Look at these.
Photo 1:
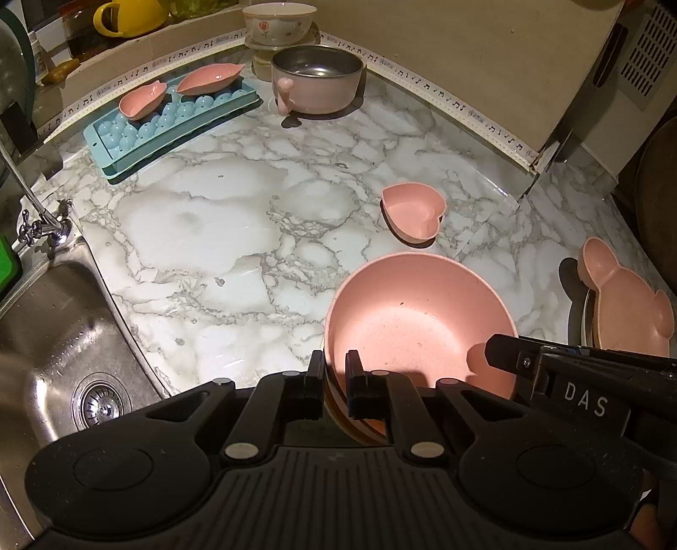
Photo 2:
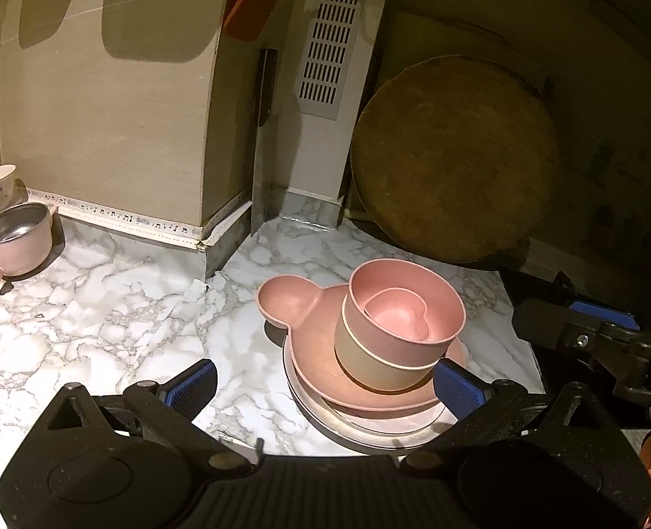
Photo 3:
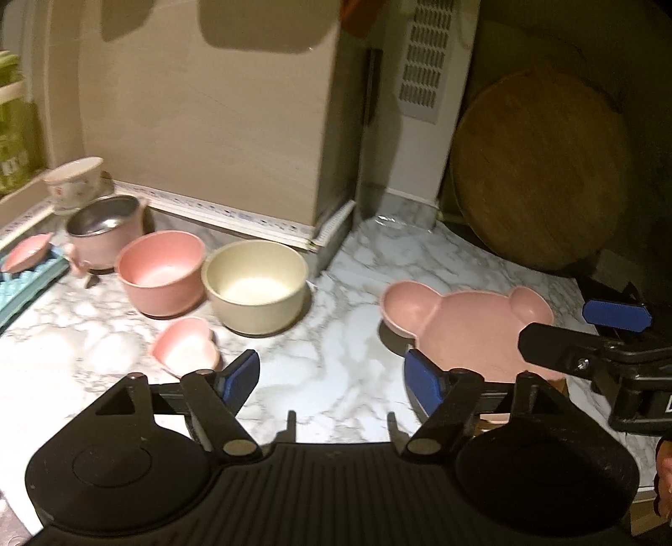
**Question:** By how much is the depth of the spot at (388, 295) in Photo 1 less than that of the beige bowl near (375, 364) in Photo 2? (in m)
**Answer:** 0.081 m.

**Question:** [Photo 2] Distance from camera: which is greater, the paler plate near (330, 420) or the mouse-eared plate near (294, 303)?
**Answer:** The mouse-eared plate.

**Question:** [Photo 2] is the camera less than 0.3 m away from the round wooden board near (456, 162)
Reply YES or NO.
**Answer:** NO.

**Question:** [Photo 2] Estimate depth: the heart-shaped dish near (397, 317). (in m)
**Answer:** 0.339 m.

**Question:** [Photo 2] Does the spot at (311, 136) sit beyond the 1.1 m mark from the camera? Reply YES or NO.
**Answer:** NO.

